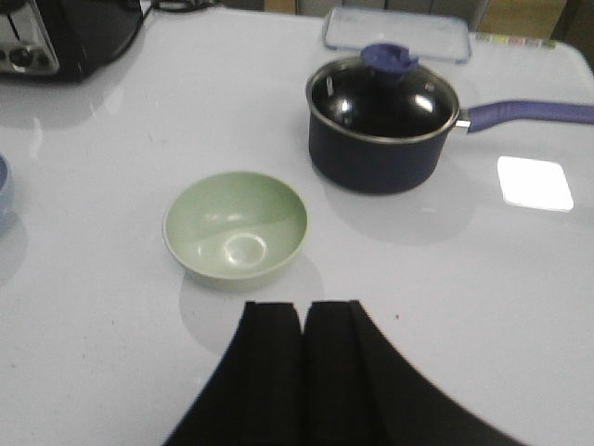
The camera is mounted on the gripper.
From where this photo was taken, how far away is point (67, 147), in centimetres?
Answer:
I'd estimate 56.4 cm.
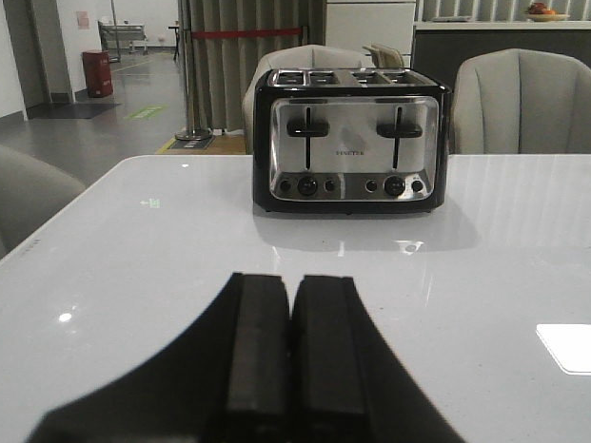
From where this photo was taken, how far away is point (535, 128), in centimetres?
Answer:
I'd estimate 133.9 cm.
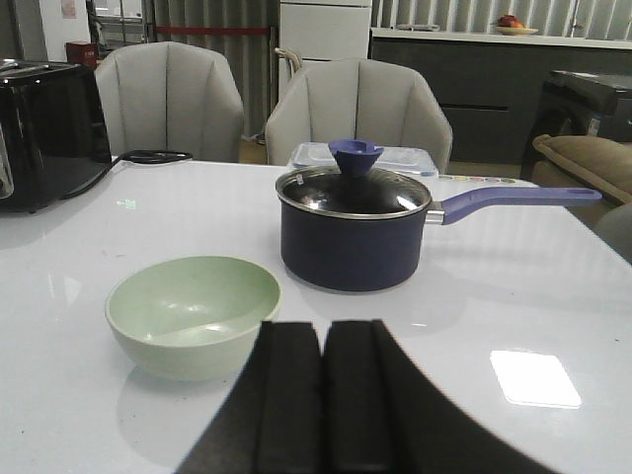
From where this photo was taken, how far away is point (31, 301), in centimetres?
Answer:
I'd estimate 47.2 cm.
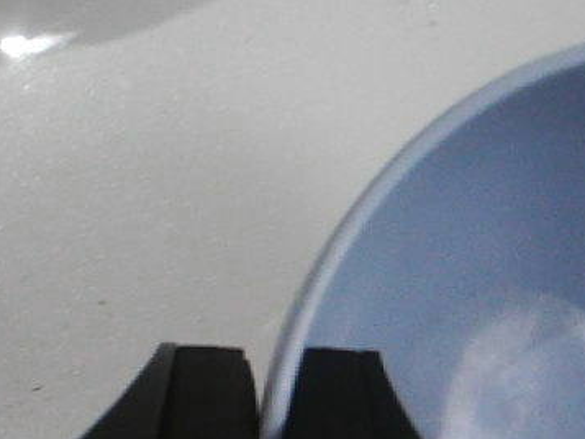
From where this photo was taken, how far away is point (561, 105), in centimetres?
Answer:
I'd estimate 14.3 cm.
